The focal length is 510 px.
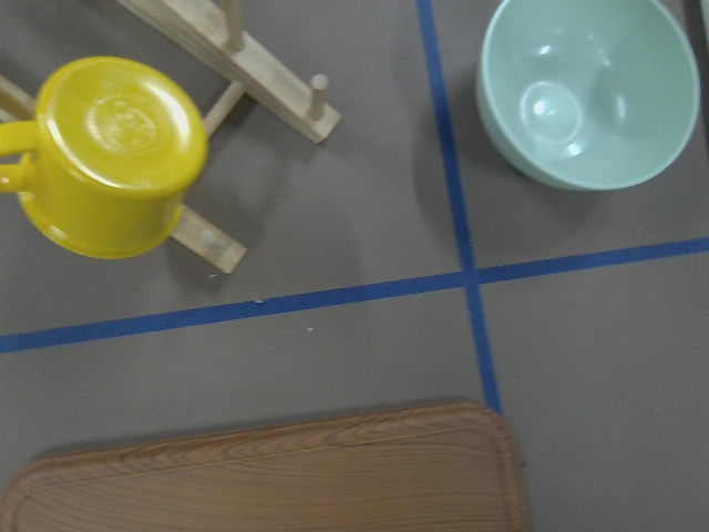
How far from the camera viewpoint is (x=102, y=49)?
0.312m

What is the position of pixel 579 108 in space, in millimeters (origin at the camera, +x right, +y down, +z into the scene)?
(146, -104, 333)

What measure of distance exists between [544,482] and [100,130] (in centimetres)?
31.7

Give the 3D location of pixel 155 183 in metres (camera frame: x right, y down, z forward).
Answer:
(-0.081, -0.035, 0.210)

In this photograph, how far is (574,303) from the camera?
1.113 ft

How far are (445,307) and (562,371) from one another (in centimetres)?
8.8

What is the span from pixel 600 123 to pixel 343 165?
167 millimetres

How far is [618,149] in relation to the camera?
0.319 meters

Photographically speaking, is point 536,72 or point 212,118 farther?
point 536,72

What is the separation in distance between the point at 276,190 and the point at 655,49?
24.5 cm

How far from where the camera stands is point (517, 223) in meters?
0.339

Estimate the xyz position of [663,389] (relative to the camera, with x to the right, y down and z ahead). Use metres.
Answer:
(0.206, 0.081, 0.342)

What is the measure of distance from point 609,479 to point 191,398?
27.0 cm

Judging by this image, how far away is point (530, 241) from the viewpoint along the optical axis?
33.9 centimetres

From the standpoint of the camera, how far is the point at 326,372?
315 millimetres

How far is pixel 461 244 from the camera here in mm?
333

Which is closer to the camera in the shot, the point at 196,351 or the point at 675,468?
the point at 196,351

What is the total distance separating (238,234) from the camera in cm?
31.5

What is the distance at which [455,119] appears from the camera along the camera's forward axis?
339mm

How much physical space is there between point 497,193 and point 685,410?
0.192 meters
